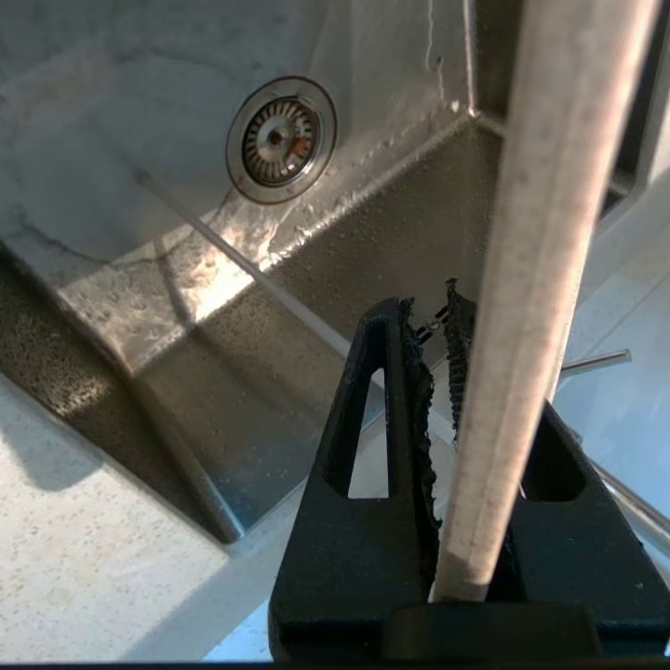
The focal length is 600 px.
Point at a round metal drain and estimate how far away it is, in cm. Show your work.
Location: (285, 122)
Edge pixels: (252, 198), (310, 81)
Size in the image = sqrt((310 - 252)**2 + (198 - 81)**2) = 131 px
True size ~ 11.3 cm
Distance = focal length * true size / size in the image = 600 * 11.3 / 131 = 51.8 cm
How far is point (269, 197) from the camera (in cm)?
55.5
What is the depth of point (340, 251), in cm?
59.9
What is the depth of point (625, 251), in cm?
63.0
